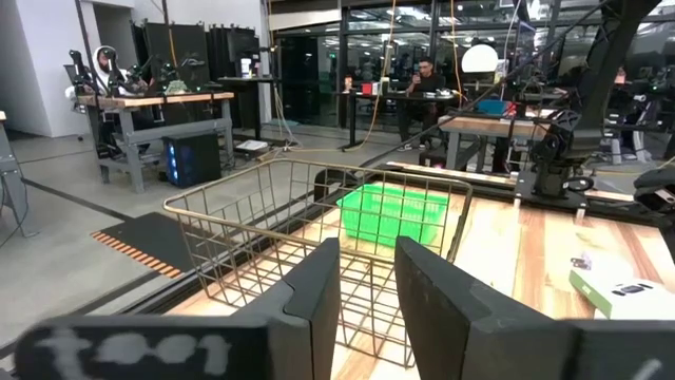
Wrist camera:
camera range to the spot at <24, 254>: 80.0 in
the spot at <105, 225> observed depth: 95.7 in
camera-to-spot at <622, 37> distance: 20.8 in
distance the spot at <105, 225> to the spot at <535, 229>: 107.8 in
